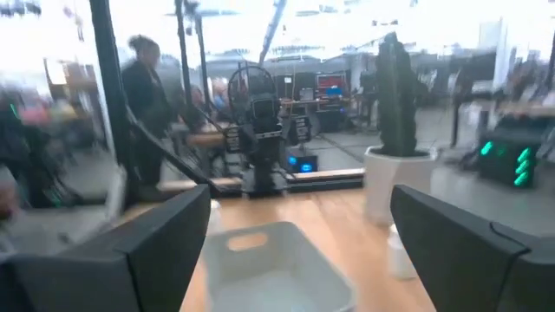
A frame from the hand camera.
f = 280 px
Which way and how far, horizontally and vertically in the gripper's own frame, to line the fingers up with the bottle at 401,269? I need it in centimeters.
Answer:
16.7 right, 23.9 down
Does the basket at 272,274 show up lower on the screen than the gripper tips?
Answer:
Yep.
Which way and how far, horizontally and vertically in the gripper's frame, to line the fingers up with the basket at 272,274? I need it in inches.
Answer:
0.8 left, 10.2 down
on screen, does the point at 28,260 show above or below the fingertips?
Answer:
Below.
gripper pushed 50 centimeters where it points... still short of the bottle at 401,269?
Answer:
Nope.
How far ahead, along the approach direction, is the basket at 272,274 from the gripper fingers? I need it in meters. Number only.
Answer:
0.238
